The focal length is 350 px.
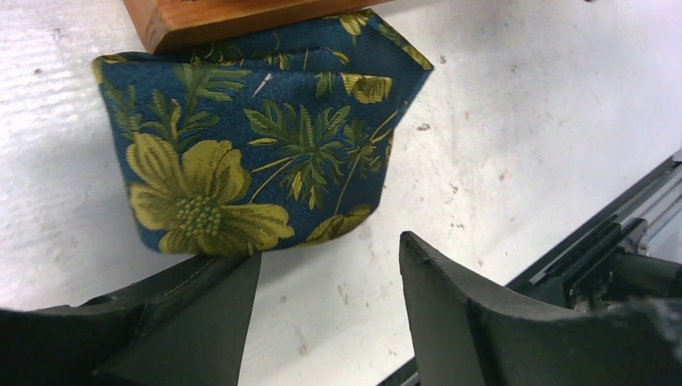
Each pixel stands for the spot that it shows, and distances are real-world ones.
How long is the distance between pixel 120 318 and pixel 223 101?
0.219 feet

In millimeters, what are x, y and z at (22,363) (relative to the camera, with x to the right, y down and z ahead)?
(-40, 21, 44)

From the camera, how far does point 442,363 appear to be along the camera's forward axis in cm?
8.4

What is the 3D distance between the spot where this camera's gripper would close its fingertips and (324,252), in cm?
4.7

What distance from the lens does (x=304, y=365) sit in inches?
7.80

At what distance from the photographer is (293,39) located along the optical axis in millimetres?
155

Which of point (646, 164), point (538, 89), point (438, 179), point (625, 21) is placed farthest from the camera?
point (646, 164)

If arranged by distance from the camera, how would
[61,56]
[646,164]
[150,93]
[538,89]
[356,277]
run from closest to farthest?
[150,93]
[61,56]
[356,277]
[538,89]
[646,164]

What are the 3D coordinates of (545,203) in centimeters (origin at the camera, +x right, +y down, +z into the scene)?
(19.0, 0.5, 31.7)

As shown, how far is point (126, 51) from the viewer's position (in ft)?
0.429

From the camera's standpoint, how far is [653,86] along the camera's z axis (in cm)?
41.0

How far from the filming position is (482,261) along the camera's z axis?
27.6cm

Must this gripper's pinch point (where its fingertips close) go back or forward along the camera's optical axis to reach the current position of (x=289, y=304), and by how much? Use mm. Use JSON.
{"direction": "forward", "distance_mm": 37}

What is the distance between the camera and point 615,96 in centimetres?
36.2

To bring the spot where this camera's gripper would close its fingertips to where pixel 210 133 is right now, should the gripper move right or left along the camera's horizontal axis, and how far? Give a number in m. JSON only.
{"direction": "left", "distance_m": 0.033}

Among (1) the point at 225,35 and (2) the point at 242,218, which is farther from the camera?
(1) the point at 225,35

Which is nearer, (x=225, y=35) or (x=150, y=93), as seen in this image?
(x=150, y=93)

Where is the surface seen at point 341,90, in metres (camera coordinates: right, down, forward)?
(0.001, -0.038, 0.125)

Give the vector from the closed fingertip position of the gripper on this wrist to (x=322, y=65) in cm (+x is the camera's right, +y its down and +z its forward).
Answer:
(-0.3, -7.7, 0.9)

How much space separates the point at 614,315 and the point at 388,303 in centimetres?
20.0

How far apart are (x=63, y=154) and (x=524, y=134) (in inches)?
11.72

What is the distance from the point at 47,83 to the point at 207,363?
0.111m

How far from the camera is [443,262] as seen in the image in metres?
0.104

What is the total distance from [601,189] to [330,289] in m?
0.348

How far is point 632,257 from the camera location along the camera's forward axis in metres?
0.383

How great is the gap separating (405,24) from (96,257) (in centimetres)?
19.3

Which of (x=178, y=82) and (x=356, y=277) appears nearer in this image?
(x=178, y=82)
